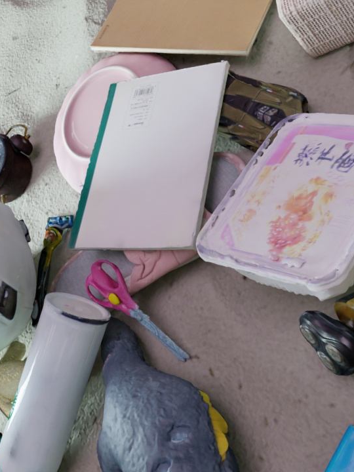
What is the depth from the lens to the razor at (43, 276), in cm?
72.7
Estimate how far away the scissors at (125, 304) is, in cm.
59.2
